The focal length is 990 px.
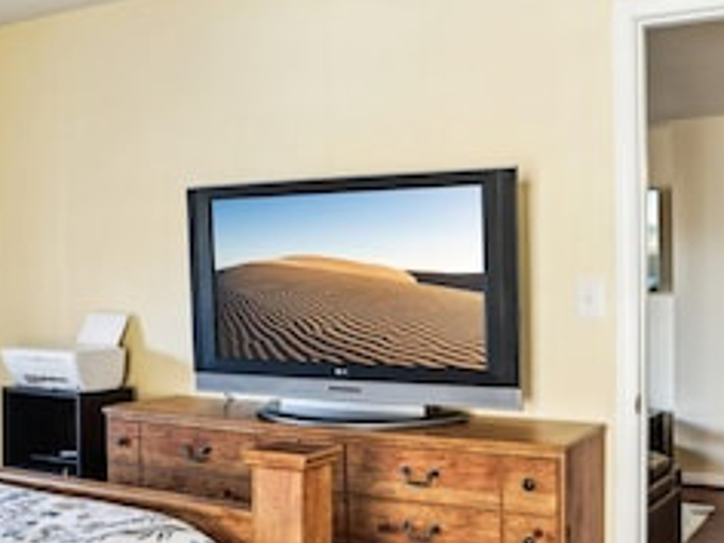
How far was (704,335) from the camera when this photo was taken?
6849 mm

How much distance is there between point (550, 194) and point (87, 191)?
79.0 inches

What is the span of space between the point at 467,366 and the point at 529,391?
0.90ft

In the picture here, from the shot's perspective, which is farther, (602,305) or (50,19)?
(50,19)

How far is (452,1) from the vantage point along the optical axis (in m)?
3.40

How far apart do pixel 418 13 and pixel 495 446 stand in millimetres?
1551

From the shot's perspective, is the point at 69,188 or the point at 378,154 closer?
the point at 378,154

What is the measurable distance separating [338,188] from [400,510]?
3.52 ft

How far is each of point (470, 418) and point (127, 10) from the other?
2225 mm

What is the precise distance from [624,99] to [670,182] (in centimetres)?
421

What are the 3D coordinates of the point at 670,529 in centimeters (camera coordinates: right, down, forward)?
(114, 97, 377)

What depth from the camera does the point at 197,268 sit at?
359 centimetres

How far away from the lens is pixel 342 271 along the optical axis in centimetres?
327

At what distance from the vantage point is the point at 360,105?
3549mm

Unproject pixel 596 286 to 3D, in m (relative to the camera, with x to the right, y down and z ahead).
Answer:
(0.71, 0.05, 3.12)

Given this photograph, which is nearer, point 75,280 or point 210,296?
point 210,296

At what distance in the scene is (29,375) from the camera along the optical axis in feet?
12.7

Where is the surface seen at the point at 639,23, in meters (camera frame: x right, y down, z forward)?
(0.82, -0.74, 3.12)

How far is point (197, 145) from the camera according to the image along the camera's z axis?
12.8 feet

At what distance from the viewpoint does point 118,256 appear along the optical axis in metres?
4.09

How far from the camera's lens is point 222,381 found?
357cm

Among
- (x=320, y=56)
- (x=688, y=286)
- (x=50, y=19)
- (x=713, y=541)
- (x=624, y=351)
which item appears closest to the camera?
(x=624, y=351)

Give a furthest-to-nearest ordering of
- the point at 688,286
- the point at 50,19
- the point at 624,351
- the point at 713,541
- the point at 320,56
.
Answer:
the point at 688,286 > the point at 713,541 > the point at 50,19 > the point at 320,56 > the point at 624,351
